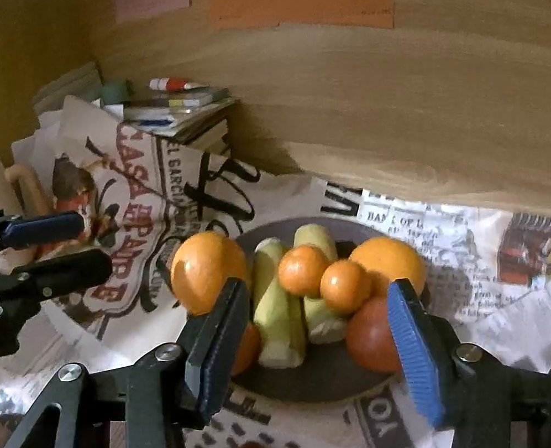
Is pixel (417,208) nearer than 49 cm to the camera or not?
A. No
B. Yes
B.

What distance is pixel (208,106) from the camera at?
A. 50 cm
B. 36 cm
B.

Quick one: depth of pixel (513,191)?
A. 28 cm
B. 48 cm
A.

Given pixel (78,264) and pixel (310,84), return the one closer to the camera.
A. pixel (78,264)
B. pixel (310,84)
A.

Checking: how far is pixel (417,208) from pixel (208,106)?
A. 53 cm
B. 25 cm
B.

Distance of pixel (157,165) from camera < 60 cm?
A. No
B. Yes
B.

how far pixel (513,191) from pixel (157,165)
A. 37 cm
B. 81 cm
A.

